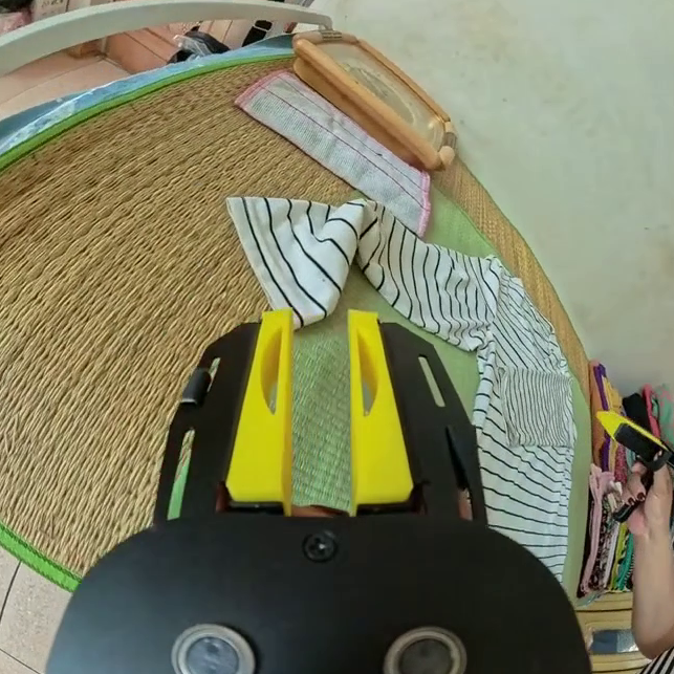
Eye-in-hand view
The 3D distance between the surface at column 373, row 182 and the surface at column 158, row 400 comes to 512 millimetres.
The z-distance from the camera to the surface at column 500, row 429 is 553 millimetres.
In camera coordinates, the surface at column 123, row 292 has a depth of 242 millimetres.
